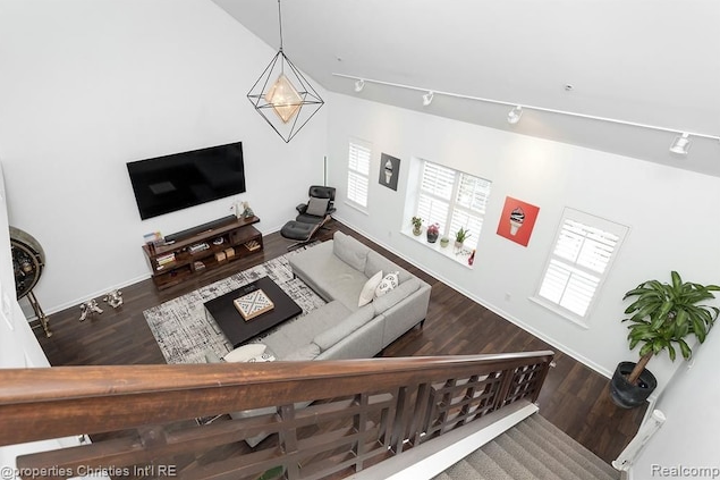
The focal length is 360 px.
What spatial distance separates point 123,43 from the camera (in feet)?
15.3

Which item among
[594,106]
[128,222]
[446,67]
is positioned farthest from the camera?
[128,222]

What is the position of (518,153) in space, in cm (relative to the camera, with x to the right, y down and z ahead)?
(210, -114, 472)

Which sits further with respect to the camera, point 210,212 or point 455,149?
point 210,212

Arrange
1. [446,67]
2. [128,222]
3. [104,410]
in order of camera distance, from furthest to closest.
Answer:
[128,222], [446,67], [104,410]

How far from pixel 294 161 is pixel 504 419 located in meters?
5.88

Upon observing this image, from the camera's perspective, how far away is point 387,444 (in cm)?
164

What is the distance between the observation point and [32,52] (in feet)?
13.5

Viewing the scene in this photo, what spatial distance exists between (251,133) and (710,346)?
668cm

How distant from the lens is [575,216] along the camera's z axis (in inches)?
174

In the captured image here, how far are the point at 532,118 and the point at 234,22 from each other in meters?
4.61

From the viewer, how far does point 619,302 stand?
4.34m

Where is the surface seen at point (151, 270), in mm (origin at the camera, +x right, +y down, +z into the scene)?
(-3479, 509, 5932)

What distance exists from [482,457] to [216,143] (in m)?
5.82

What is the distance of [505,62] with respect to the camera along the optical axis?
320 centimetres

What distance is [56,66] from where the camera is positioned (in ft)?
14.1

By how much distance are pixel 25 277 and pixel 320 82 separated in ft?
17.7

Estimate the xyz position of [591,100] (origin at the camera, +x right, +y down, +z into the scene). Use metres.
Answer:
(2.03, -1.22, 3.12)

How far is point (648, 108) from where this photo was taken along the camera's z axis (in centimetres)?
284

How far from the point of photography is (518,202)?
4.90 m

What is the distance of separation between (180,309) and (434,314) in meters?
3.90

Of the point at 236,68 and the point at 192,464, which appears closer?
the point at 192,464
